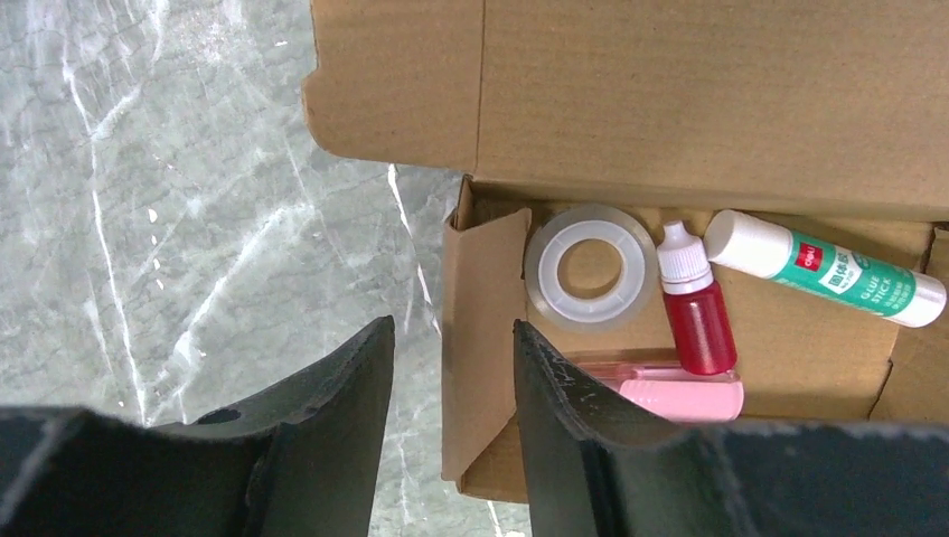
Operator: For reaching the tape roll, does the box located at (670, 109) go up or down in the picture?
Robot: Down.
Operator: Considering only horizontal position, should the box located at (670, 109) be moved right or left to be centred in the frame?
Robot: Left.
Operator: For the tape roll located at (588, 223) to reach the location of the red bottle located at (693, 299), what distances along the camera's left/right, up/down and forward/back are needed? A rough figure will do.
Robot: 4 cm right, 3 cm down, 0 cm back.
